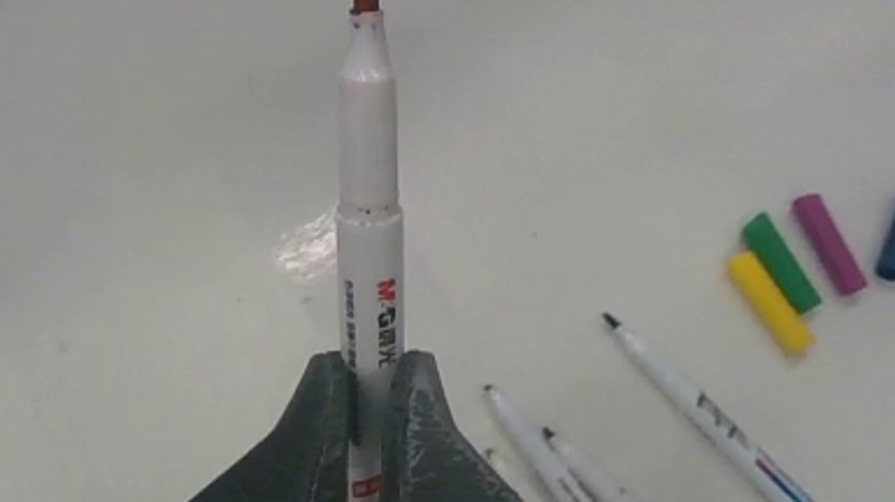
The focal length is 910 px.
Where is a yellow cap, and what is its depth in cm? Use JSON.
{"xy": [745, 270], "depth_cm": 34.1}
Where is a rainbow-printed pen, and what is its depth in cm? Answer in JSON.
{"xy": [765, 475], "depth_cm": 31.0}
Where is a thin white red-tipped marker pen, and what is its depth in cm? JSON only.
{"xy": [366, 224], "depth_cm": 12.7}
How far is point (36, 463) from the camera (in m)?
0.286
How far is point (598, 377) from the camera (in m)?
0.323
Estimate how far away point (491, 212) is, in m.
0.345
